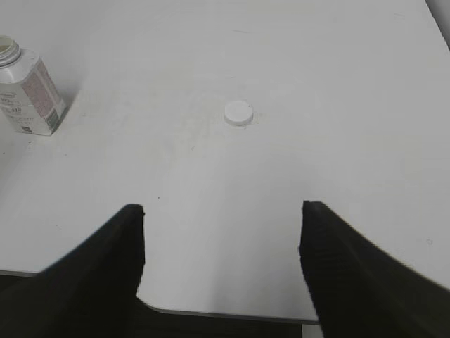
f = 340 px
Moving straight along its axis, the tool tip reaches the level of the bottle at x=31, y=103 after 31 cm.
The sideways correction needed to align the end effector with the bottle at x=31, y=103 is 22 cm to the left.
